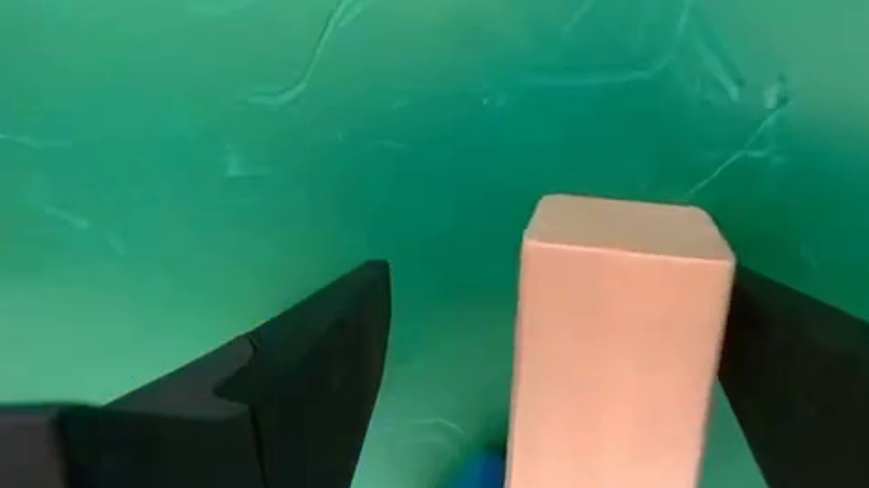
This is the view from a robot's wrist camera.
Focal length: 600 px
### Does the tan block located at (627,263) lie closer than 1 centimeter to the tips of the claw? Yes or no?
No.

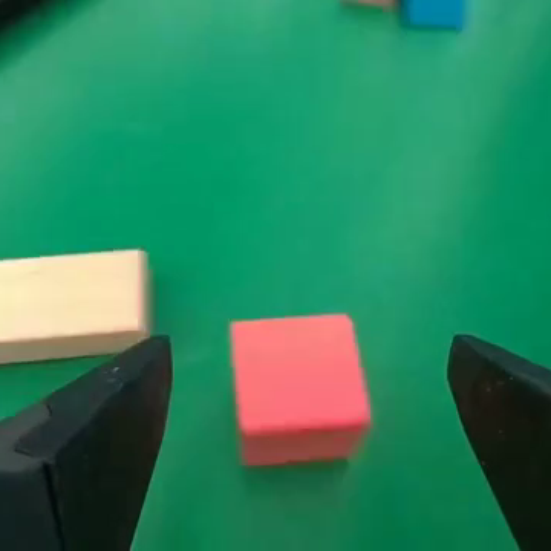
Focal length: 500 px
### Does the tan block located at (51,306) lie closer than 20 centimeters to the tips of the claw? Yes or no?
Yes.

